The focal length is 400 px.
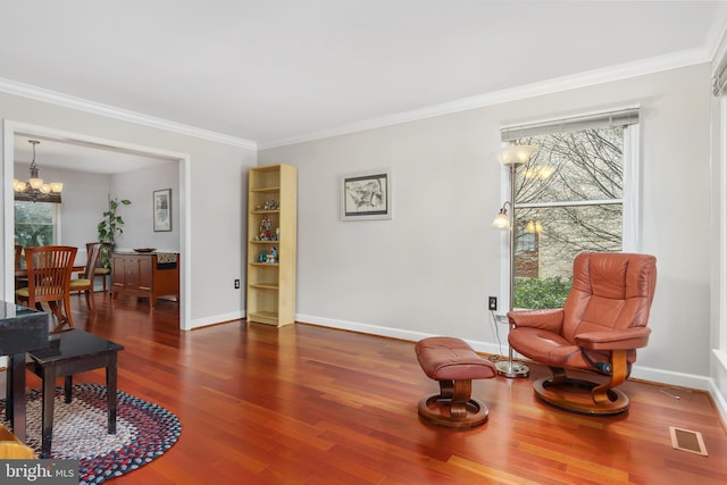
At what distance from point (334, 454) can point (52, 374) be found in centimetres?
142

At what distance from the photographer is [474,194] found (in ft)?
12.1

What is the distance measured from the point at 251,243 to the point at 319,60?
291 cm

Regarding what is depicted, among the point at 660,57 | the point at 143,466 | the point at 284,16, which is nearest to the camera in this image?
the point at 143,466

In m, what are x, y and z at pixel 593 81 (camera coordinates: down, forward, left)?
(-1.28, 3.14, -1.82)

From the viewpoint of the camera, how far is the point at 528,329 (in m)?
2.91

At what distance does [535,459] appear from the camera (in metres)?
1.94

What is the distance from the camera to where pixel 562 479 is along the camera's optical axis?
1.78 m

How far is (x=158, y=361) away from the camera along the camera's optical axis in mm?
3424

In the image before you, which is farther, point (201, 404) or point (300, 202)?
point (300, 202)

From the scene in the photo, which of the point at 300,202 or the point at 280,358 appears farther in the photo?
the point at 300,202

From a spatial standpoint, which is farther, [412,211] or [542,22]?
[412,211]

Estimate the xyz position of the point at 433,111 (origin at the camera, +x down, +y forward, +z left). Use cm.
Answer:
(-130, 394, -69)

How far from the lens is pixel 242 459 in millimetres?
1936

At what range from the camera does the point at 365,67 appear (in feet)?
9.92

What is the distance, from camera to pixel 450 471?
1832 mm

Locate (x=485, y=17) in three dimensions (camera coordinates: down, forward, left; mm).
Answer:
(-1323, 2334, -718)

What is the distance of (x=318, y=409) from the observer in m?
2.50

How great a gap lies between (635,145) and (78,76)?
14.3 feet

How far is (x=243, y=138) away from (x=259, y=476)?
14.0 ft

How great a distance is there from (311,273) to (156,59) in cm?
281

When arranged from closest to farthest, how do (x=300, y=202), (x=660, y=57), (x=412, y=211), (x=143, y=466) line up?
(x=143, y=466)
(x=660, y=57)
(x=412, y=211)
(x=300, y=202)

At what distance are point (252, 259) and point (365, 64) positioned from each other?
3122 millimetres
